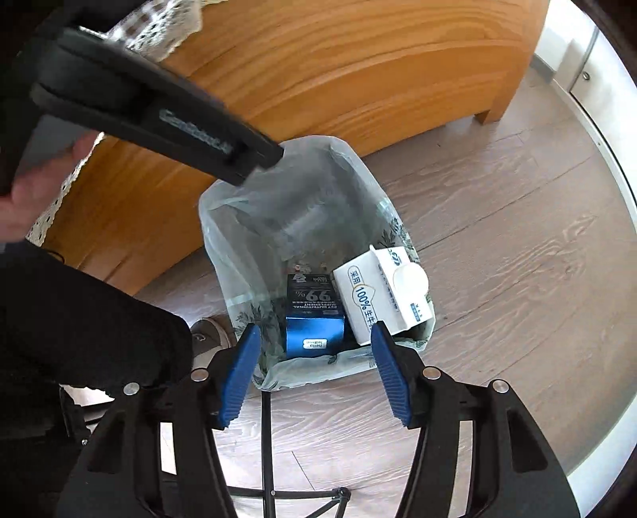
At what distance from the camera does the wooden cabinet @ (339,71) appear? approximately 8.1 inches
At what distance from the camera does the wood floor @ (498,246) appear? approximately 14.8 inches
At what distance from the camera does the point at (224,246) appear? approximately 11.4 inches
